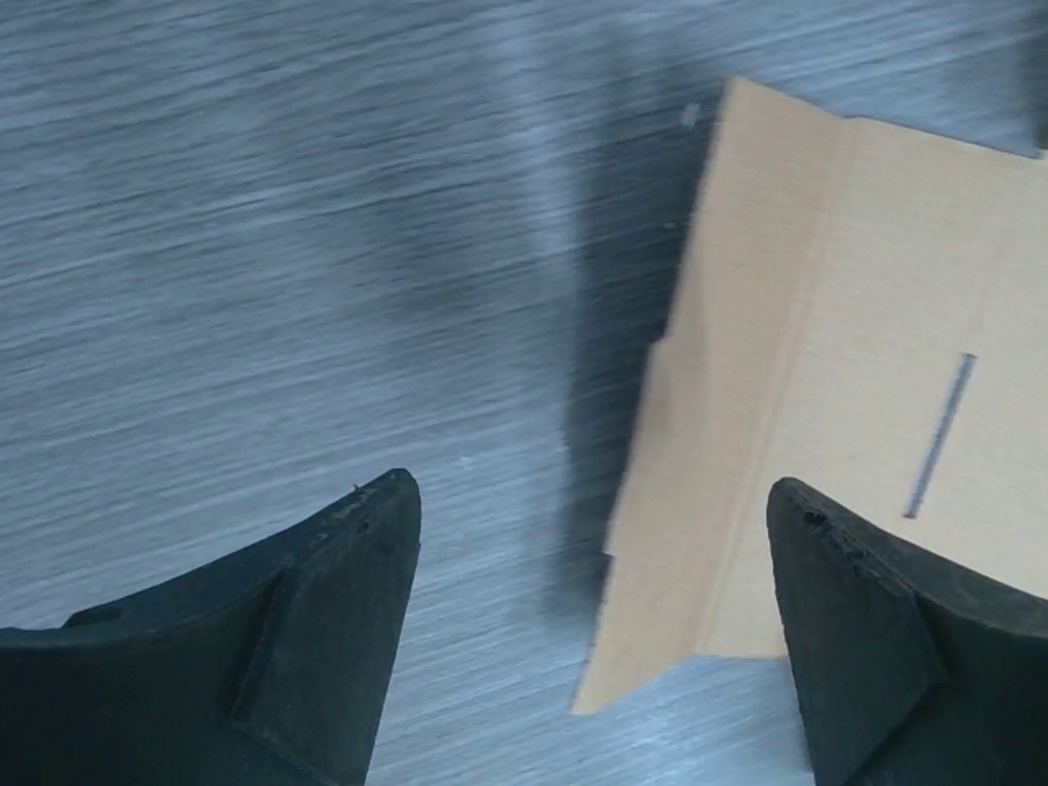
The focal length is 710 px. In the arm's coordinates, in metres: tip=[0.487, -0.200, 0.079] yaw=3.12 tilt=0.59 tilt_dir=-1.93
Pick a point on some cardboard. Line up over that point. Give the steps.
Cardboard: pixel (899, 252)
Where the gripper would land: (549, 398)
Error right in the picture ≈ 0.104 m
Error up in the picture ≈ 0.039 m
Picture right, in the arm's axes = (cos(yaw), sin(yaw)) = (cos(3.12), sin(3.12)) = (-1.000, 0.022)
Picture up, in the arm's axes = (-sin(yaw), cos(yaw)) = (-0.022, -1.000)
Move = error right × picture right + error up × picture up = 0.104 × (-1.000, 0.022) + 0.039 × (-0.022, -1.000) = (-0.105, -0.037) m
Goal = tip + move = (0.487, -0.200) + (-0.105, -0.037) = (0.382, -0.237) m
Length of the move = √((-0.105)² + (-0.037)²) = 0.111 m
Lined up already (within 0.02 m)? 0.111 ≥ 0.02, so no
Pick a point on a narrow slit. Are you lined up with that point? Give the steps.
Narrow slit: pixel (966, 359)
Where the gripper would land: (549, 398)
Error right in the picture ≈ 0.135 m
Error up in the picture ≈ 0.004 m
Picture right, in the arm's axes = (cos(yaw), sin(yaw)) = (cos(3.12), sin(3.12)) = (-1.000, 0.022)
Picture up, in the arm's axes = (-sin(yaw), cos(yaw)) = (-0.022, -1.000)
Move = error right × picture right + error up × picture up = 0.135 × (-1.000, 0.022) + 0.004 × (-0.022, -1.000) = (-0.135, -0.001) m
Goal = tip + move = (0.487, -0.200) + (-0.135, -0.001) = (0.352, -0.201) m
Length of the move = √((-0.135)² + (-0.001)²) = 0.135 m
Lined up (within 0.02 m)? 0.135 ≥ 0.02, so no
